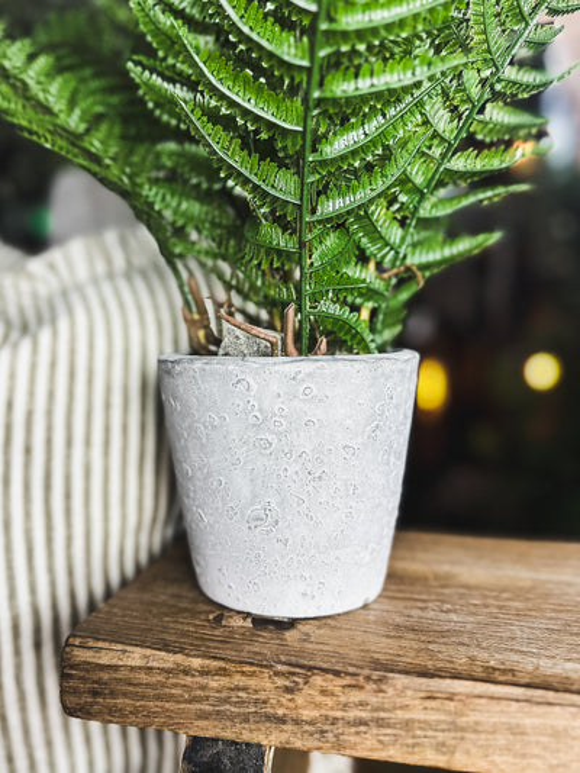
wondering how long the pot rim is
(A) 8 inches
(B) 24 inches
(C) 5 inches
(D) 14 inches
=> (C)
Between the brown stem at column 199, row 322 and the pot rim at column 286, row 360, how far is it?
(A) 3 inches
(B) 2 inches
=> (A)
To pick up the gray concrete pot, how wide is it across?
(A) 8 inches
(B) 5 inches
=> (B)
nearer the camera? the brown stem at column 199, row 322 or the pot rim
(A) the brown stem
(B) the pot rim
=> (B)
